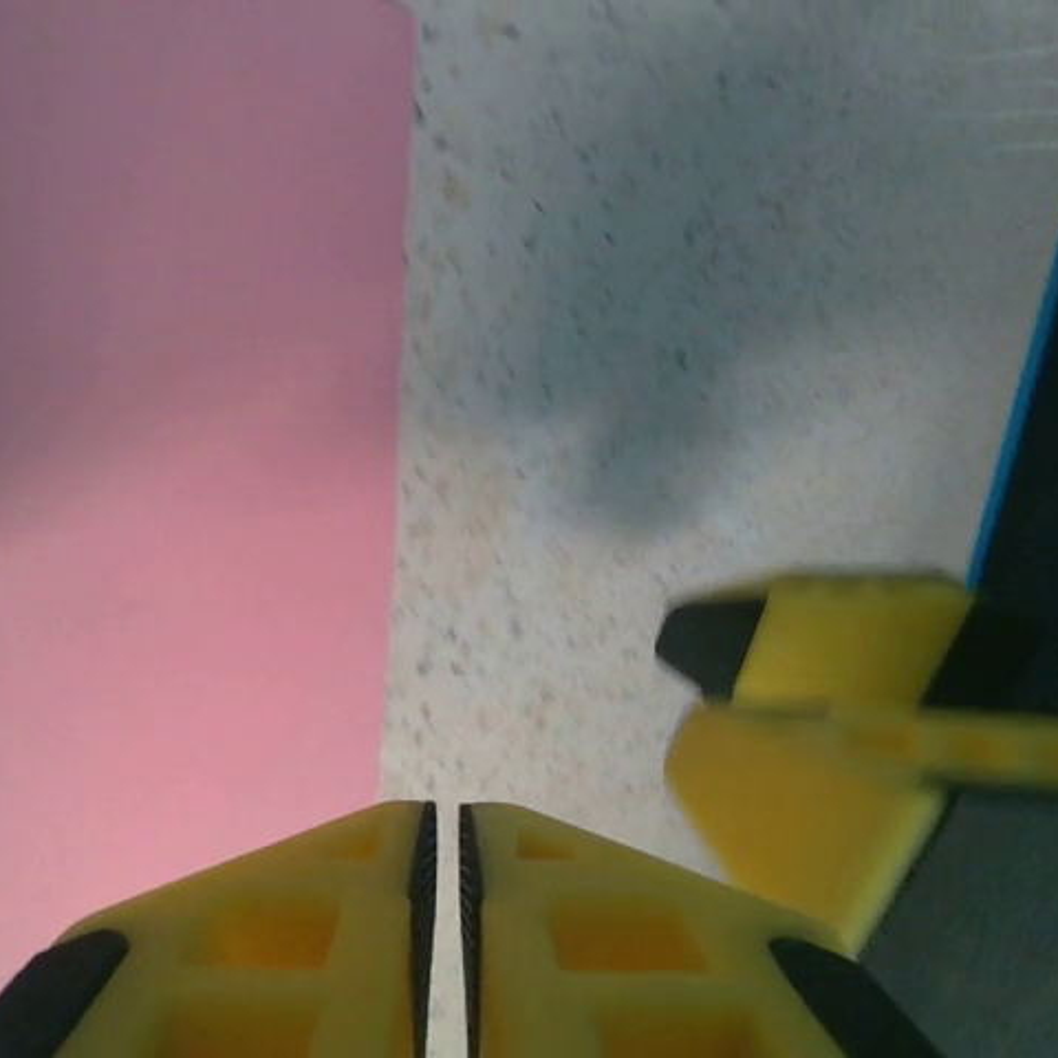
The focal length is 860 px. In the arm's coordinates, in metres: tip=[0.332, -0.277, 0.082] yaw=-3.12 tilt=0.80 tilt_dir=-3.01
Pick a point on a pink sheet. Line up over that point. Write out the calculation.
Pink sheet: pixel (91, 232)
Going straight down, the gripper lands at: (136, 621)
Gap right in the image ≈ 0.001 m
Gap up in the image ≈ 0.060 m
Image right, in the arm's axes = (cos(yaw), sin(yaw)) = (cos(-3.12), sin(-3.12)) = (-1.000, -0.022)
Image up, in the arm's axes = (-sin(yaw), cos(yaw)) = (0.022, -1.000)
Move = gap right × image right + gap up × image up = 0.001 × (-1.000, -0.022) + 0.060 × (0.022, -1.000) = (0.000, -0.060) m
New position = tip + move = (0.332, -0.277) + (0.000, -0.060) = (0.332, -0.337) m
Length of the move = √(0.000² + (-0.060)²) = 0.060 m
Lined up before moving (within 0.02 m)? 0.060 ≥ 0.02, so no
